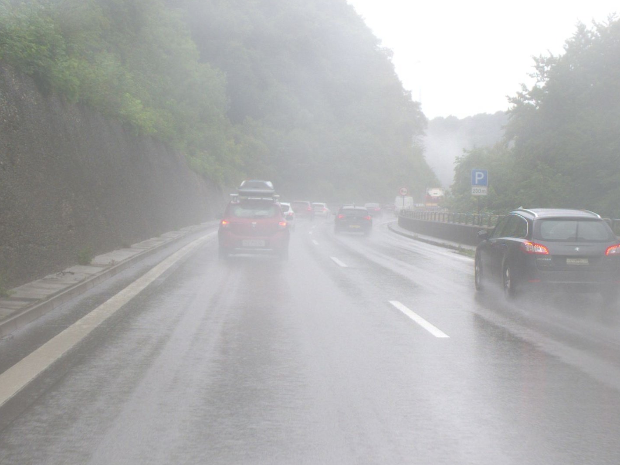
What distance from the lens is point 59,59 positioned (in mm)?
31381

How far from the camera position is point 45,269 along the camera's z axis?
2284cm

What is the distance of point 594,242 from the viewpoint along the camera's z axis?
21.5 m

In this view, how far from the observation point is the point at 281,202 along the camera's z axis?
116ft

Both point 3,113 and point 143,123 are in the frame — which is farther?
point 143,123

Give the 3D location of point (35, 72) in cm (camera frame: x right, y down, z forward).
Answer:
(-532, -307, 2883)

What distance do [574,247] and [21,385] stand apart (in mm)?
11216

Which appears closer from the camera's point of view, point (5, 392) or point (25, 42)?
point (5, 392)

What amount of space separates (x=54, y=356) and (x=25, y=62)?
15.7m

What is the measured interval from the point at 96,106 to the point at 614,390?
2092cm

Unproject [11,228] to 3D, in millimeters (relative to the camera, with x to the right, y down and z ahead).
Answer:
(-4300, -59, 21488)

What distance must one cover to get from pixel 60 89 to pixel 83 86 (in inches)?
134

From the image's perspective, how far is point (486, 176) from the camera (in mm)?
54238

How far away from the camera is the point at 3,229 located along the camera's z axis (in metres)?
20.6

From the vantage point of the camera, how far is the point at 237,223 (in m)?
34.9

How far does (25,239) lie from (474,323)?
33794mm

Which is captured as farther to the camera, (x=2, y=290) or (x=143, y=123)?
(x=143, y=123)

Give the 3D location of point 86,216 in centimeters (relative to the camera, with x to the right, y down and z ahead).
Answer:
(-450, -31, 3002)

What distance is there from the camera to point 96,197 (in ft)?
107

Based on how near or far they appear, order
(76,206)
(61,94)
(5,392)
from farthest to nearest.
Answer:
(61,94)
(76,206)
(5,392)

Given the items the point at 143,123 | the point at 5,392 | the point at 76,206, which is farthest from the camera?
the point at 143,123

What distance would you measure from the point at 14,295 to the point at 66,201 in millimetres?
8301

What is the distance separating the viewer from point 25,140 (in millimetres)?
25026
